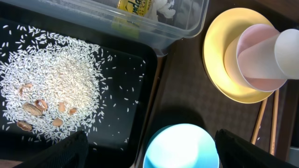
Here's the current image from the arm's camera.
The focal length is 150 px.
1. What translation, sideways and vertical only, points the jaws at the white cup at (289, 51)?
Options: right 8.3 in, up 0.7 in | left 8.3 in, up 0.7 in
right 8.3 in, up 0.7 in
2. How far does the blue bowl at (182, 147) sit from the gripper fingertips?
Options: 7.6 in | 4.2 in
7.6 in
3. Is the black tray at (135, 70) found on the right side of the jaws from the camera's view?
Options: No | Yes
No
